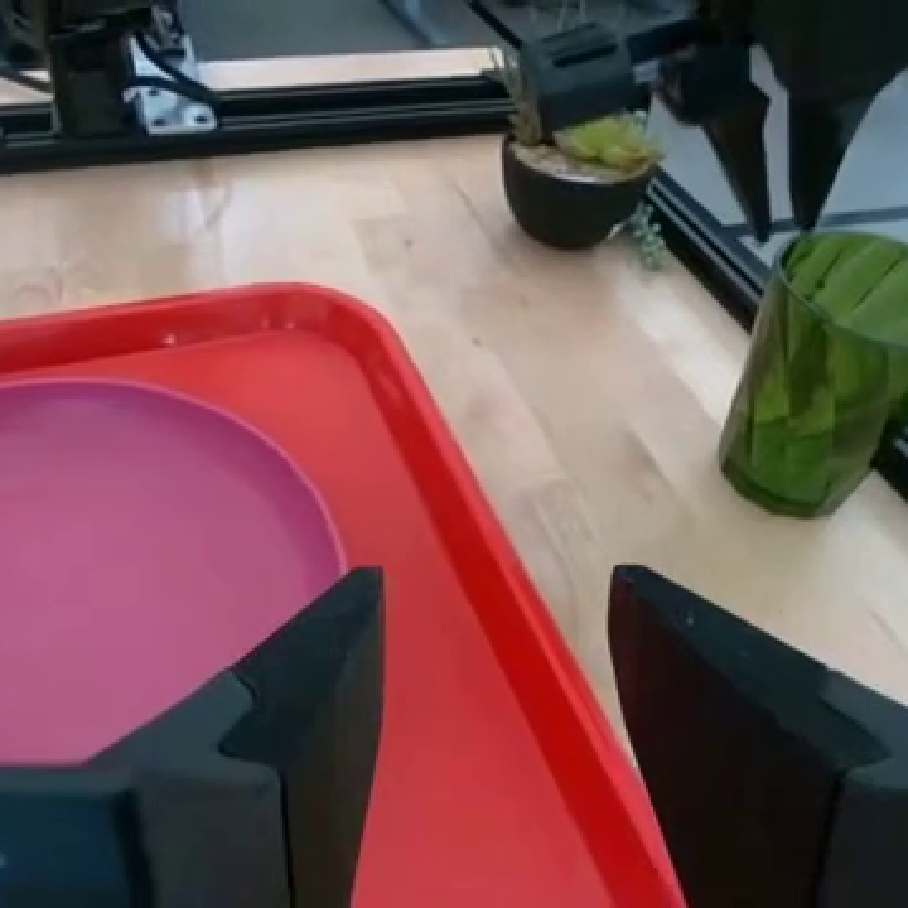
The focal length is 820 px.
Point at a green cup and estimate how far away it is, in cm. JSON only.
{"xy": [805, 402], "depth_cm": 35.5}
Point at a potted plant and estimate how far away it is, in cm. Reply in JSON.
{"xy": [576, 175], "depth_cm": 50.6}
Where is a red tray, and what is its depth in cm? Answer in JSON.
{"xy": [508, 823], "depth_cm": 28.4}
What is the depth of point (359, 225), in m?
0.562
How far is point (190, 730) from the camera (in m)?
0.063
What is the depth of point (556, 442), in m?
0.424
